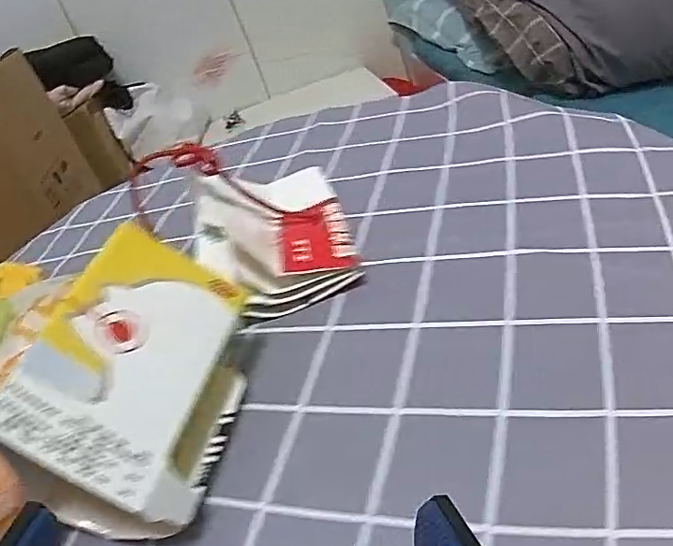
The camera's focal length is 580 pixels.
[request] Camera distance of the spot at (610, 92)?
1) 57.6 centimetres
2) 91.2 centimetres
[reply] 2)
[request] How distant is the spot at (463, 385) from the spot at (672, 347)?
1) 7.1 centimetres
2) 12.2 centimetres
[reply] 1)
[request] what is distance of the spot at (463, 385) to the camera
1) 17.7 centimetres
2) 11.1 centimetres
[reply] 1)
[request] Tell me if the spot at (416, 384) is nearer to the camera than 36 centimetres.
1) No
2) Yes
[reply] 2)
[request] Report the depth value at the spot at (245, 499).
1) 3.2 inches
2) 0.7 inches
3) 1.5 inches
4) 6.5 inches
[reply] 4)
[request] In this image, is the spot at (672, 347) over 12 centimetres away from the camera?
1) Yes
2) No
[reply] 1)
